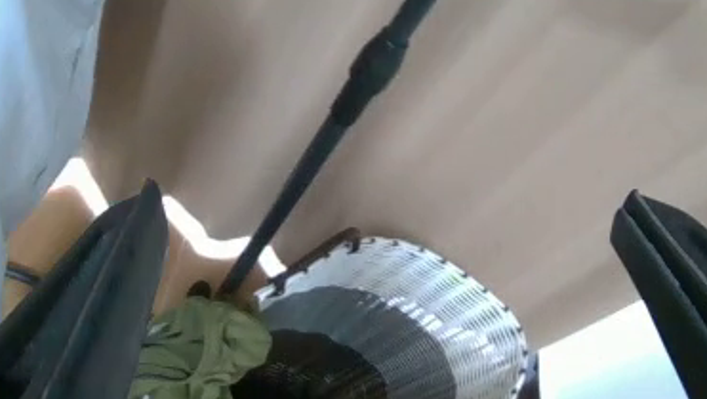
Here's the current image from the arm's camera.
What's the straight distance from the surface at (467, 306) over to the surface at (176, 283)? Reply in plain English. Answer: The direct distance between the surface at (467, 306) and the surface at (176, 283) works out to 21 inches.
From where the camera sits, does the surface at (467, 306) lie nearer than the surface at (176, 283)? Yes or no? Answer: yes
Please report the distance between the lens and the surface at (201, 222). Reply in plain English. Answer: The picture puts the surface at (201, 222) at a depth of 49 inches.
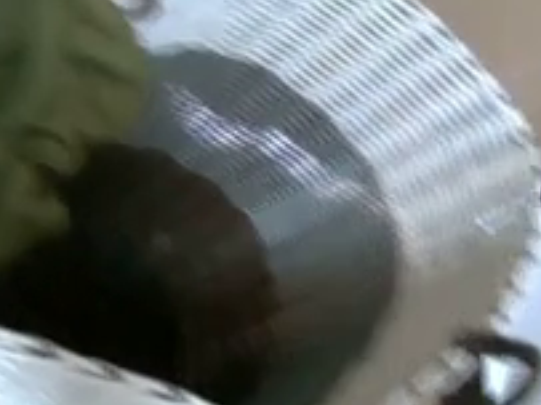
What's the straight distance from the surface at (334, 246) over to the surface at (27, 214)? Reply in plain English. Answer: The direct distance between the surface at (334, 246) and the surface at (27, 214) works out to 18 inches.
From where the camera sits, does the surface at (27, 214) lie nearer than the surface at (238, 241)? Yes or no? Answer: yes
Please report the distance between the lens and the surface at (321, 123). Reply in plain English. Answer: The picture puts the surface at (321, 123) at a depth of 31 inches.
